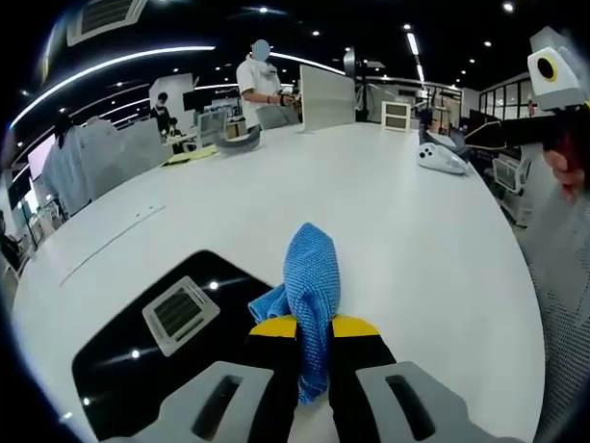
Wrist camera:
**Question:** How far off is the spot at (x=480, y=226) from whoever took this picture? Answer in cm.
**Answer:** 19.9

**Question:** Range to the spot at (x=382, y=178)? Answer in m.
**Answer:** 0.356

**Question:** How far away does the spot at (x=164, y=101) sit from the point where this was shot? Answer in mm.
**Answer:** 2891

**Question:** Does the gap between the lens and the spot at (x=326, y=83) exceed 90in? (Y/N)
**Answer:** N.

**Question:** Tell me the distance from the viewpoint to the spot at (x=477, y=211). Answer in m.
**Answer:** 0.233

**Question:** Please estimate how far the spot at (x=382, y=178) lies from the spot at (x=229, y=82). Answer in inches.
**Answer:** 262.5

